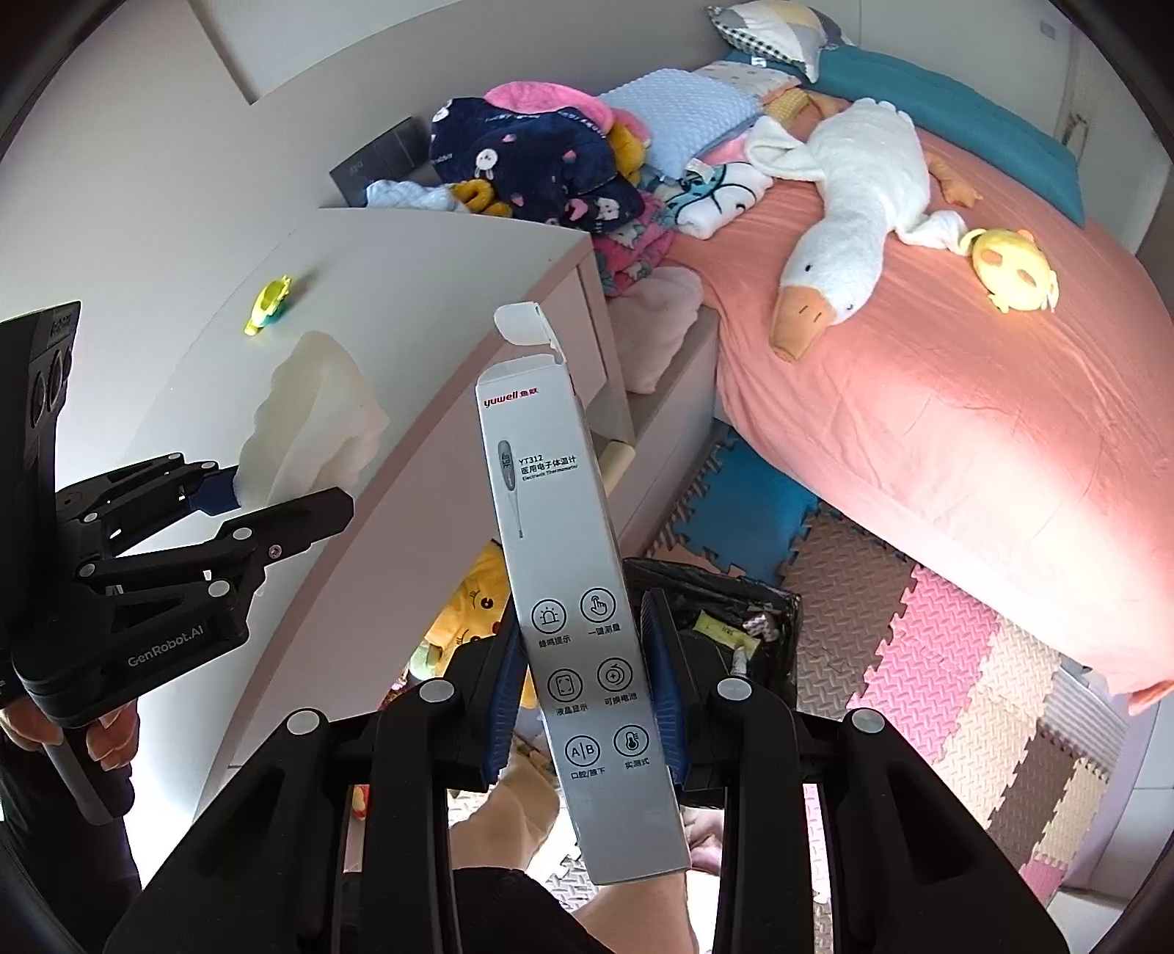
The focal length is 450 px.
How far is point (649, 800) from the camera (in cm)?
8.8
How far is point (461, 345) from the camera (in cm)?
27.8
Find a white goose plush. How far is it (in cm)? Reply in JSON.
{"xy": [843, 213], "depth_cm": 53.0}
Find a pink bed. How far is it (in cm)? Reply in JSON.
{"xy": [954, 412], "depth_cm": 50.0}
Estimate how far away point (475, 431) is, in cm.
31.7
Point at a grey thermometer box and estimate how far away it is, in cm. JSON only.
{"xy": [571, 610], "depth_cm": 10.2}
